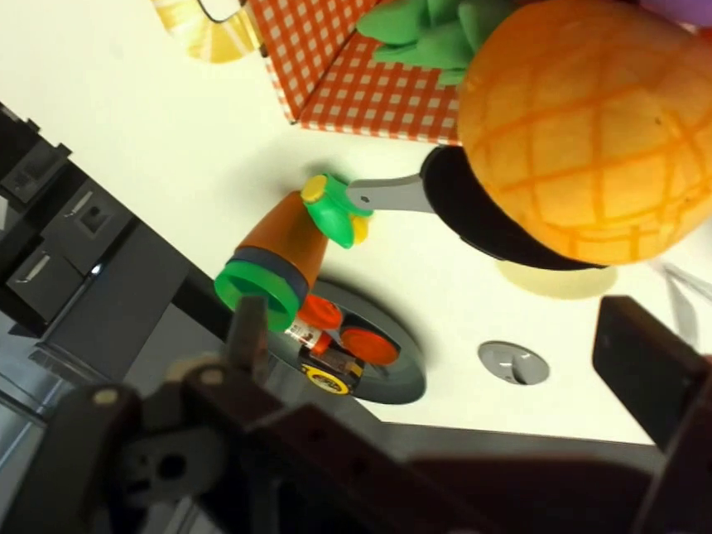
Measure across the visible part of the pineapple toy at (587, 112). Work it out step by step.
Actual size ≈ 9.4 cm
Opposite edges: (493, 32), (710, 216)
Size in pixels = √((710 − 493)² + (216 − 32)²) = 285 px
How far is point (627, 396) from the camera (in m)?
0.143
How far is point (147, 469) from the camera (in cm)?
11.1
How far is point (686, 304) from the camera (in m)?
0.454
